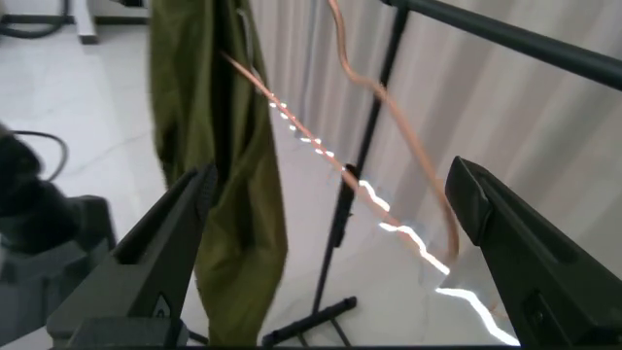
point [90, 132] range from camera: 6 ft.
est. distance point [138, 192] to point [96, 172]: 1 ft.
point [145, 199] depth value: 5 ft.
farthest of point [62, 98] and point [179, 211]: Point [62, 98].
Euclidean point [179, 211]–point [62, 98]: 9 ft.
measured depth of point [138, 192]: 5 ft.
depth at point [488, 109]: 4 ft.
